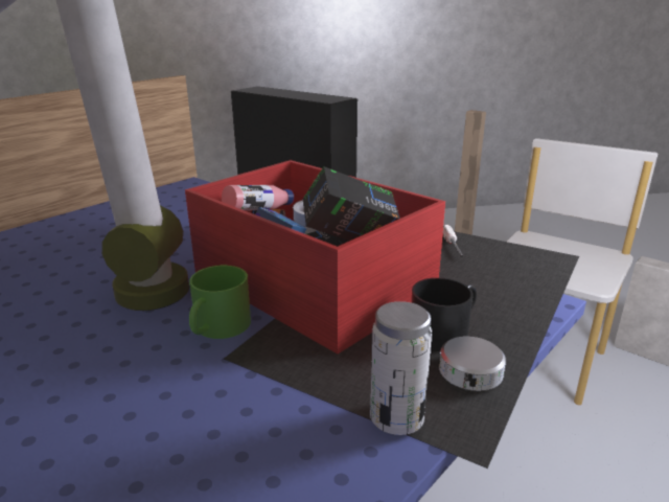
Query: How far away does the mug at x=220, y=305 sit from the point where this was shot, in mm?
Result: 804
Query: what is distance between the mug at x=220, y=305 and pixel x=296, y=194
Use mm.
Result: 403
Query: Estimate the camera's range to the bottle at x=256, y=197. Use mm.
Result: 959
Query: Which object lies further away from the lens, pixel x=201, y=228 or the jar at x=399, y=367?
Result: pixel x=201, y=228
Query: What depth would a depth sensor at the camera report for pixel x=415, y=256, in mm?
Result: 874
